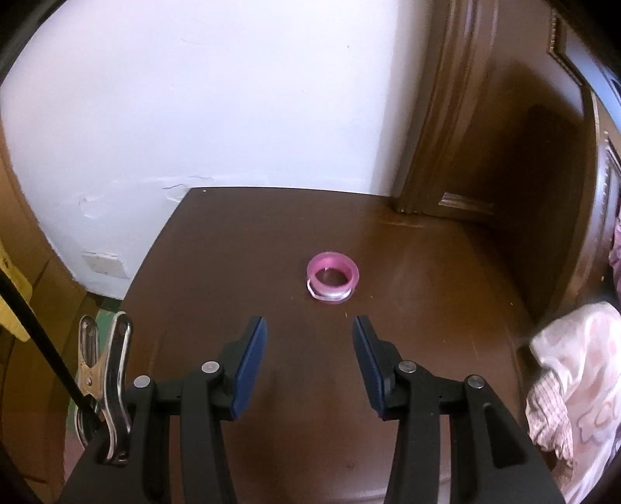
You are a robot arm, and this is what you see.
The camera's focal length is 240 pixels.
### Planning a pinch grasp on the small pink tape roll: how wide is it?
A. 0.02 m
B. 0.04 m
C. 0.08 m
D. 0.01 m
B. 0.04 m

